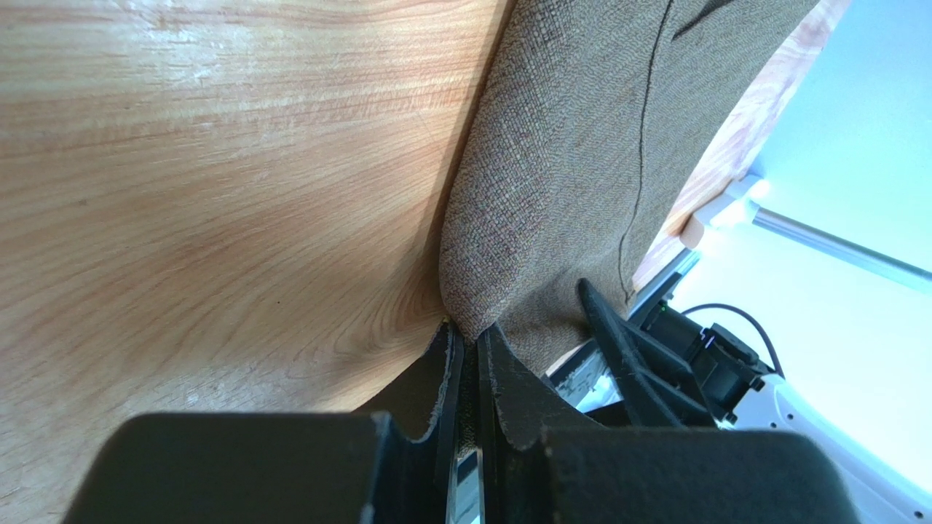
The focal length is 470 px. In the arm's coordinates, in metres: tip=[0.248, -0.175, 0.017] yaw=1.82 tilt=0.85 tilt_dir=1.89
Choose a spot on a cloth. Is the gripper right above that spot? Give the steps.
Cloth: pixel (622, 75)
Spot straight below the gripper: (438, 303)
Offset right in the image ≈ 0.082 m
Offset up in the image ≈ 0.051 m
Image right, in the arm's axes = (cos(yaw), sin(yaw)) = (cos(1.82), sin(1.82)) = (-0.247, 0.969)
Image up, in the arm's axes = (-sin(yaw), cos(yaw)) = (-0.969, -0.247)
Move = offset right * image right + offset up * image up = 0.082 * (-0.247, 0.969) + 0.051 * (-0.969, -0.247) = (-0.070, 0.067) m
New position = tip + move = (0.248, -0.175) + (-0.070, 0.067) = (0.178, -0.108) m
Distance to move = sqrt((-0.070)^2 + 0.067^2) = 0.097 m
Lined up (within 0.02 m)? 0.097 >= 0.02, so no
